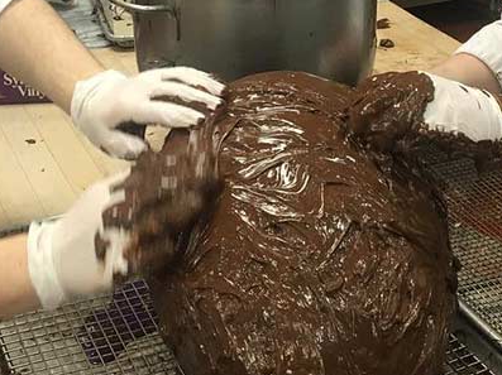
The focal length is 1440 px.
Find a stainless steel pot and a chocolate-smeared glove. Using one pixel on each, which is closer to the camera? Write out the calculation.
Stainless steel pot: at (256, 11), depth ~ 177.6 cm
Chocolate-smeared glove: at (122, 224), depth ~ 144.4 cm
Compare the depths: 144.4 < 177.6
Closer: chocolate-smeared glove
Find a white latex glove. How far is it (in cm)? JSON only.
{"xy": [139, 105], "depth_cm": 161.7}
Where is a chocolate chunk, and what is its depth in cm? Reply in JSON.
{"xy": [309, 280], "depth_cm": 142.8}
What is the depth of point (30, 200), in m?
1.896
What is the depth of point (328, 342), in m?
1.402
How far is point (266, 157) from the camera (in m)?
1.512
